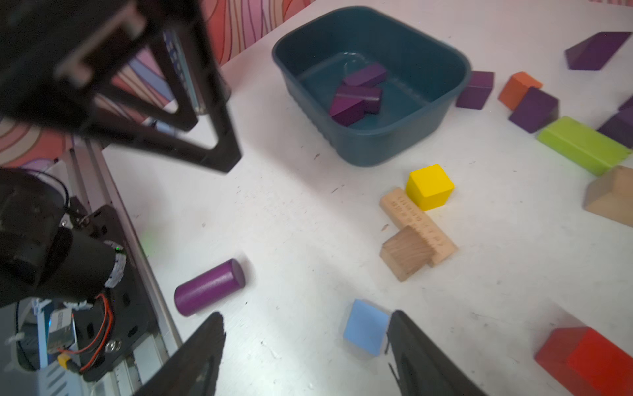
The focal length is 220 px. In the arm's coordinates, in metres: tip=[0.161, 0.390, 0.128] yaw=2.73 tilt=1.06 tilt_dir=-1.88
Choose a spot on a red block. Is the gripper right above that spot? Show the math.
Red block: at (565, 355)
Spot straight below the gripper: (331, 340)
Offset right in the picture ~ 0.152 m
Offset up in the picture ~ -0.008 m
Picture right, in the arm's axes = (cos(yaw), sin(yaw)) = (cos(2.73), sin(2.73)) = (-0.916, 0.400)
Picture up, in the arm's axes = (-sin(yaw), cos(yaw)) = (-0.400, -0.916)
Move = offset right * picture right + offset up * picture up = 0.152 * (-0.916, 0.400) + (-0.008) * (-0.400, -0.916) = (-0.136, 0.068) m
Goal = tip + move = (0.161, 0.390) + (-0.136, 0.068) = (0.025, 0.458) m
Distance to move = sqrt((-0.136)**2 + 0.068**2) = 0.152 m
Lined up (within 0.02 m)? 0.152 >= 0.02, so no
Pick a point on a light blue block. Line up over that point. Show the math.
Light blue block: at (368, 322)
Spot straight below the gripper: (331, 340)
Offset right in the picture ~ 0.032 m
Offset up in the picture ~ 0.012 m
Picture right, in the arm's axes = (cos(yaw), sin(yaw)) = (cos(2.73), sin(2.73)) = (-0.916, 0.400)
Picture up, in the arm's axes = (-sin(yaw), cos(yaw)) = (-0.400, -0.916)
Move = offset right * picture right + offset up * picture up = 0.032 * (-0.916, 0.400) + 0.012 * (-0.400, -0.916) = (-0.034, 0.002) m
Goal = tip + move = (0.161, 0.390) + (-0.034, 0.002) = (0.127, 0.392) m
Distance to move = sqrt((-0.034)**2 + 0.002**2) = 0.034 m
Already lined up (within 0.02 m)? 0.034 >= 0.02, so no
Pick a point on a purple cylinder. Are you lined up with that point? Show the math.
Purple cylinder: at (223, 279)
Spot straight below the gripper: (331, 340)
Offset right in the picture ~ -0.101 m
Offset up in the picture ~ 0.046 m
Picture right, in the arm's axes = (cos(yaw), sin(yaw)) = (cos(2.73), sin(2.73)) = (-0.916, 0.400)
Picture up, in the arm's axes = (-sin(yaw), cos(yaw)) = (-0.400, -0.916)
Move = offset right * picture right + offset up * picture up = -0.101 * (-0.916, 0.400) + 0.046 * (-0.400, -0.916) = (0.074, -0.083) m
Goal = tip + move = (0.161, 0.390) + (0.074, -0.083) = (0.235, 0.307) m
Distance to move = sqrt(0.074**2 + (-0.083)**2) = 0.111 m
Lined up (within 0.02 m)? 0.111 >= 0.02, so no
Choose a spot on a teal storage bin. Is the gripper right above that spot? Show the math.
Teal storage bin: at (354, 37)
Spot straight below the gripper: (331, 340)
Offset right in the picture ~ 0.063 m
Offset up in the picture ~ 0.400 m
Picture right, in the arm's axes = (cos(yaw), sin(yaw)) = (cos(2.73), sin(2.73)) = (-0.916, 0.400)
Picture up, in the arm's axes = (-sin(yaw), cos(yaw)) = (-0.400, -0.916)
Move = offset right * picture right + offset up * picture up = 0.063 * (-0.916, 0.400) + 0.400 * (-0.400, -0.916) = (-0.218, -0.341) m
Goal = tip + move = (0.161, 0.390) + (-0.218, -0.341) = (-0.057, 0.049) m
Distance to move = sqrt((-0.218)**2 + (-0.341)**2) = 0.405 m
Lined up (within 0.02 m)? 0.405 >= 0.02, so no
